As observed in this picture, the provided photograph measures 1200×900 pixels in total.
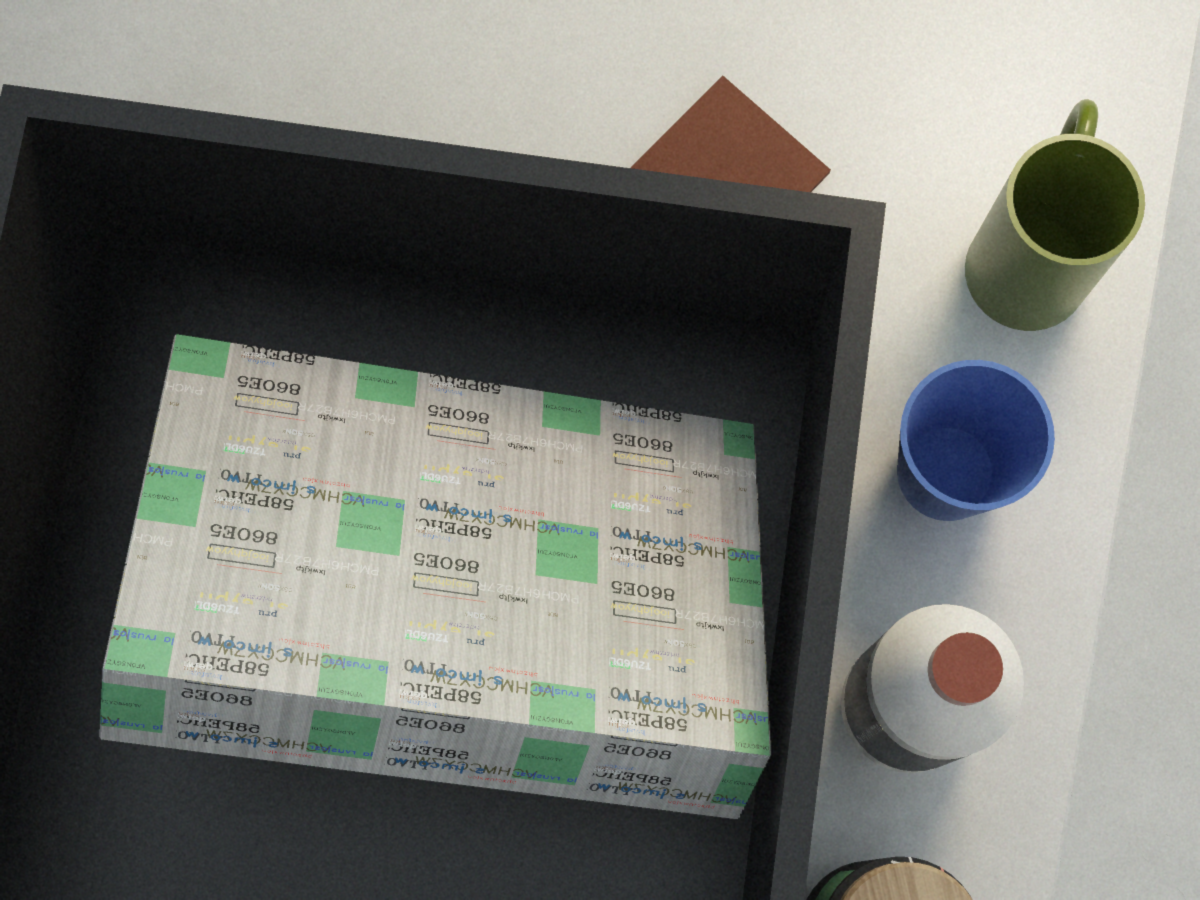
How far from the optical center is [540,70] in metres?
1.09

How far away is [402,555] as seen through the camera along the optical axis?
898 mm

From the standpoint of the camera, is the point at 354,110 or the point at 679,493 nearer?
the point at 679,493

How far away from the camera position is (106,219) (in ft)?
3.41

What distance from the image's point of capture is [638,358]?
3.451 feet

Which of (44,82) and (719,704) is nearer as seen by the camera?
(719,704)

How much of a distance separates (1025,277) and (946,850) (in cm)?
28.6

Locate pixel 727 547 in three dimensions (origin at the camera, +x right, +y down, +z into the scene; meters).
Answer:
(0.060, 0.046, 0.941)

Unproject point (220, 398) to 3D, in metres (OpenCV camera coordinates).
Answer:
(-0.176, -0.024, 0.935)

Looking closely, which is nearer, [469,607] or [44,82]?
[469,607]

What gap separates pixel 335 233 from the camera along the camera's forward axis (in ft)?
3.31

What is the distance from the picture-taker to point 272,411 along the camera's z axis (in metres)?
0.94

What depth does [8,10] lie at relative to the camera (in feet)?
3.60

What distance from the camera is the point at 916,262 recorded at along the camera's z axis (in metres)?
1.07

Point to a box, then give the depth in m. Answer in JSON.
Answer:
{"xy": [443, 584], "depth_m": 0.892}

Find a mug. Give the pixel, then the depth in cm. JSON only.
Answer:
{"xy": [1064, 218], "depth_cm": 105.6}

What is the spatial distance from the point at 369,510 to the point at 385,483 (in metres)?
0.02

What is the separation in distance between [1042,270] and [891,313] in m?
0.11

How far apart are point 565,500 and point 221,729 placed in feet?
0.63
